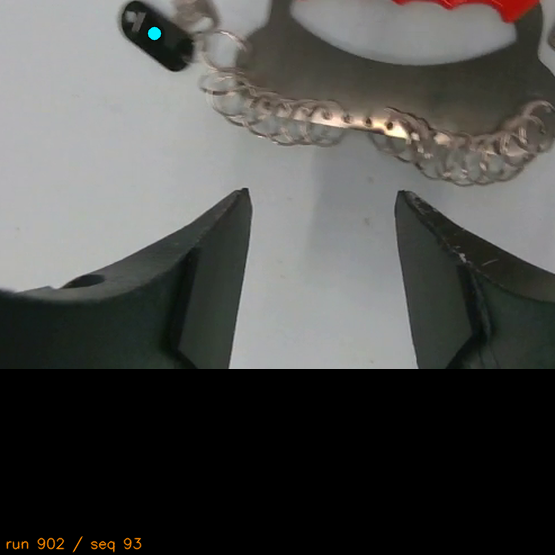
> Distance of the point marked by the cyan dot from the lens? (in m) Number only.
0.225
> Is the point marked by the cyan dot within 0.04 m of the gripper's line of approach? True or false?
False
